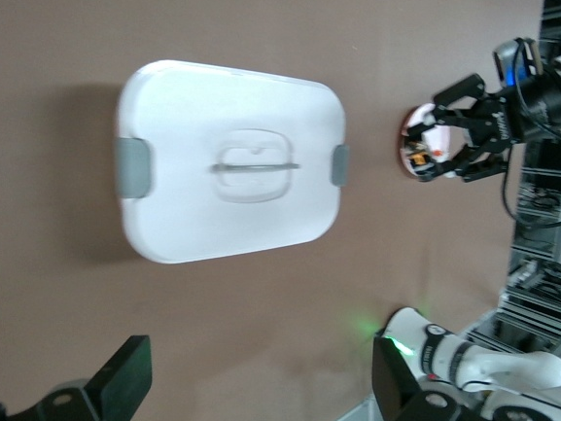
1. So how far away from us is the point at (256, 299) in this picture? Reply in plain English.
Its depth is about 74.1cm.
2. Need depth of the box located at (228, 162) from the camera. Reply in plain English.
It's roughly 48.2cm from the lens.
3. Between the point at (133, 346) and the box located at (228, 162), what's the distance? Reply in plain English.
About 36.1cm, straight-line.
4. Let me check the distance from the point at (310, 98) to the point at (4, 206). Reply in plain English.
I get 42.7cm.
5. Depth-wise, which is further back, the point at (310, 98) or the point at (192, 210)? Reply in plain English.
The farther one is the point at (310, 98).
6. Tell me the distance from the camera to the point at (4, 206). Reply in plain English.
I'd say 47.9cm.
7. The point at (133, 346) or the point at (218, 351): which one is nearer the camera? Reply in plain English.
The point at (133, 346), it seems.
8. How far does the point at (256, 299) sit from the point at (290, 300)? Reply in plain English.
I get 8.8cm.
